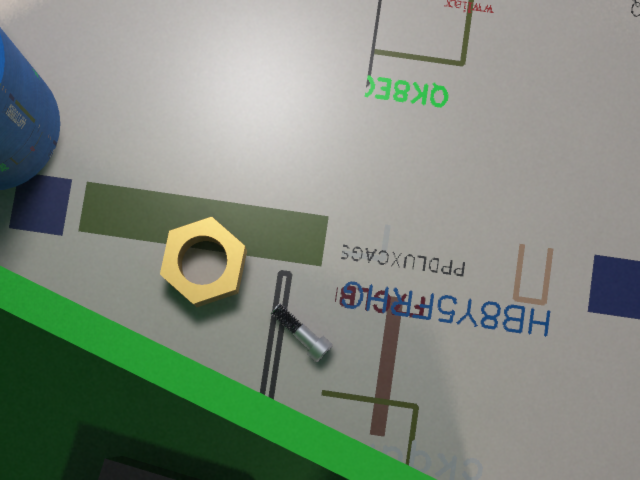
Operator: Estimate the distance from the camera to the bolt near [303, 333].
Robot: 67.3 cm
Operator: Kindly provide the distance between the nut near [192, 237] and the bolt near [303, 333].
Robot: 7.3 cm
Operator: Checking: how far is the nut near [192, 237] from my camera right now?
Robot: 66.9 cm
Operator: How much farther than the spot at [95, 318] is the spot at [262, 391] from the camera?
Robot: 21.5 cm
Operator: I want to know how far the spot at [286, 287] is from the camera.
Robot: 68.6 cm
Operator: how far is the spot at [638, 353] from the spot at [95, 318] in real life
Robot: 32.4 cm
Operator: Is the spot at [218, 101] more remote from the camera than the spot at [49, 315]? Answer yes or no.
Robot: yes
